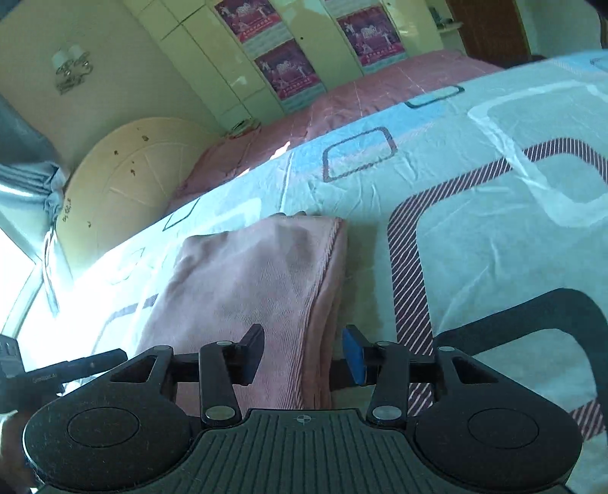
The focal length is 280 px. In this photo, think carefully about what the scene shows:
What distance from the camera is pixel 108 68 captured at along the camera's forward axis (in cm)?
128.4

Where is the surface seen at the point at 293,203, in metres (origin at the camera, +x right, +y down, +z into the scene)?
(-0.014, -0.080, 0.375)

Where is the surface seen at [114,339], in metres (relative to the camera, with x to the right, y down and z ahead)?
(-0.341, 0.137, 0.415)

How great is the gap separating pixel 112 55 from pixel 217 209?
2058mm

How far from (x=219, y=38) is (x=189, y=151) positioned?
1060mm

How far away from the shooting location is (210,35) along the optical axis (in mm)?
1718

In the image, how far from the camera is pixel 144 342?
278mm

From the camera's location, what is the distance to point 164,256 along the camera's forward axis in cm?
50.9

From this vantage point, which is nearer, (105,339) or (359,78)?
(105,339)

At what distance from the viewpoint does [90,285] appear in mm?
719

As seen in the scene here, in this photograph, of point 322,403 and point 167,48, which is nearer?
point 322,403

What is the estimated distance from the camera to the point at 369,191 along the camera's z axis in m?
0.313

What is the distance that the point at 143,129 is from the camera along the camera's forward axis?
1.503 metres

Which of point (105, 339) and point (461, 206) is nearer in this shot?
point (461, 206)

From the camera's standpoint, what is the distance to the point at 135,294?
1.574 feet

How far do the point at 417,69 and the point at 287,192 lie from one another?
1.366 m

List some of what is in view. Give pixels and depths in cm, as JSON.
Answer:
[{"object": "bedsheet", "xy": [475, 235], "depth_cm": 20.5}, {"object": "round headboard", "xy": [129, 178], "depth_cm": 136.8}]

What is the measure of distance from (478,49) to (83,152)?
3.320 meters
